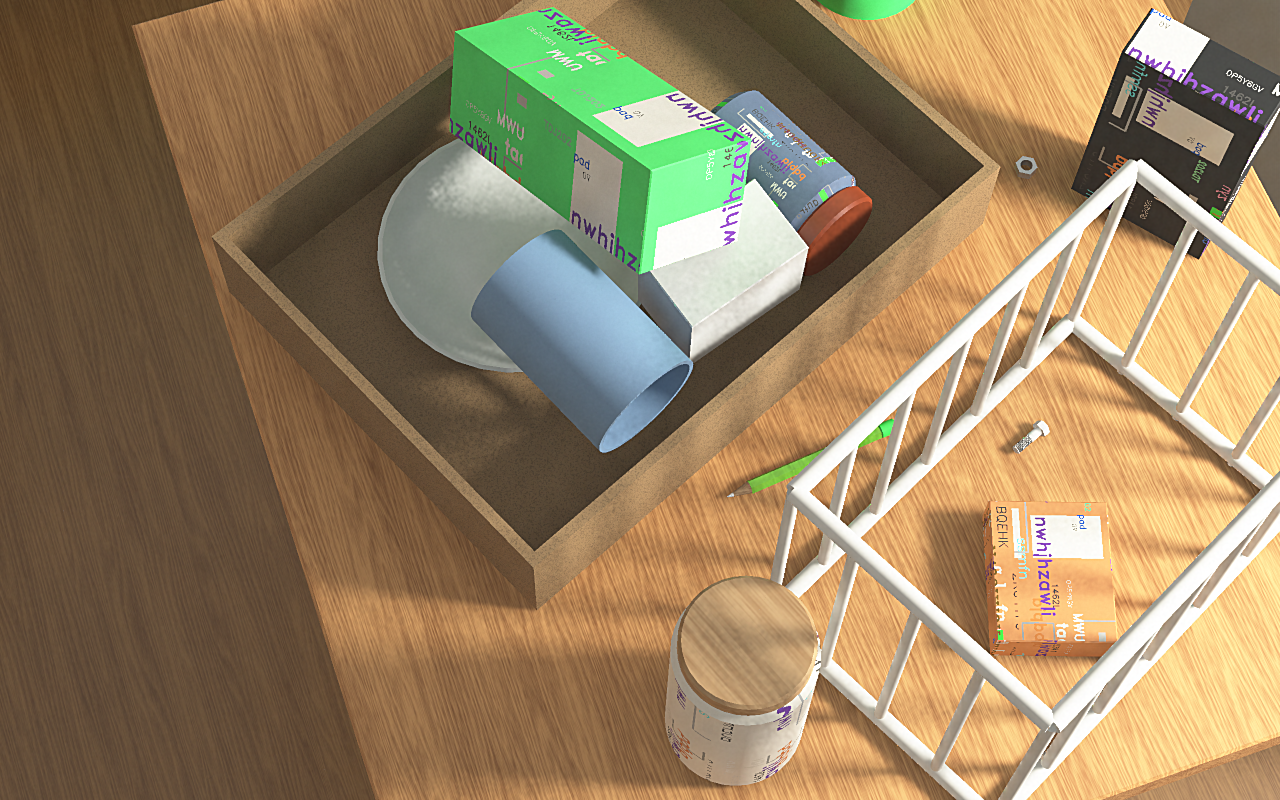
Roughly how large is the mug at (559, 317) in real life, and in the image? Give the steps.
Real size ≈ 13.6 cm
Endpoints: (505, 261), (655, 416)
Size in pixels = √((655 − 505)² + (416 − 261)²) = 216 px
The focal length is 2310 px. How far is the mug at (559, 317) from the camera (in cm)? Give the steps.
Depth = focal length × real size ÷ size in pixels = 2310 × 13.6 ÷ 216 = 145.4 cm
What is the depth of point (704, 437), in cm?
142.0
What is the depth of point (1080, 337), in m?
1.497
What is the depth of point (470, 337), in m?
1.485
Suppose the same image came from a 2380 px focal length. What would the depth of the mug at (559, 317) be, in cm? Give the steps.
Depth = focal length × real size ÷ size in pixels = 2380 × 13.6 ÷ 216 = 149.9 cm
